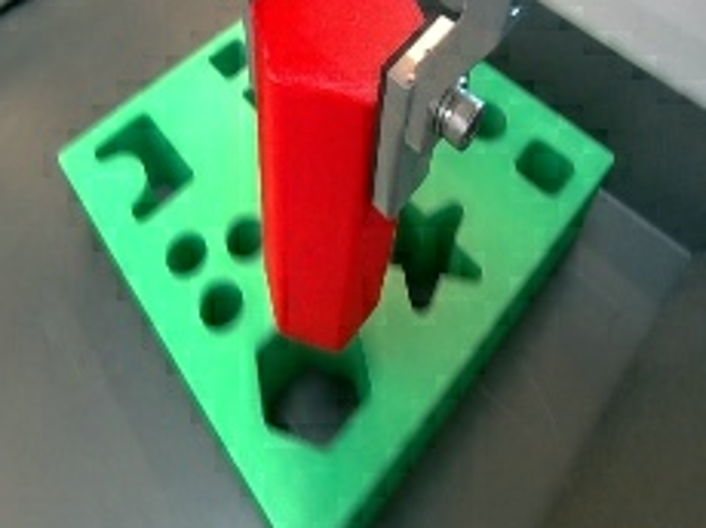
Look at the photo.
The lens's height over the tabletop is 249 millimetres.
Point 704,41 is 210 millimetres above the tabletop.
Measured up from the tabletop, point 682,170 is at 37 millimetres.
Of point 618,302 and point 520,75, point 618,302 is lower.
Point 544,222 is 50 millimetres above the tabletop.
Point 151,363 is 0 millimetres above the tabletop.
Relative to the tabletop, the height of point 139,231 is 49 millimetres.
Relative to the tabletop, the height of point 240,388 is 49 millimetres.
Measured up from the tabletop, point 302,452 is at 49 millimetres.
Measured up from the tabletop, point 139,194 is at 49 millimetres.
